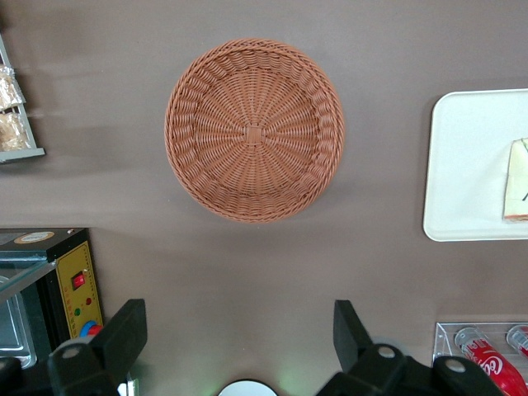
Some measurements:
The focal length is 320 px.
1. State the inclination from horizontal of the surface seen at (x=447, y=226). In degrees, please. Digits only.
1
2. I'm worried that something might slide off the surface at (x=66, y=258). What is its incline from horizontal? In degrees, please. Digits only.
87
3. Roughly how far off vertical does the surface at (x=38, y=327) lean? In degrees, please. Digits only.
79
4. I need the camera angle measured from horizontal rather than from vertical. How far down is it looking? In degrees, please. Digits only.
75
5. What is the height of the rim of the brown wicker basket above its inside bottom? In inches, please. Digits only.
1.7
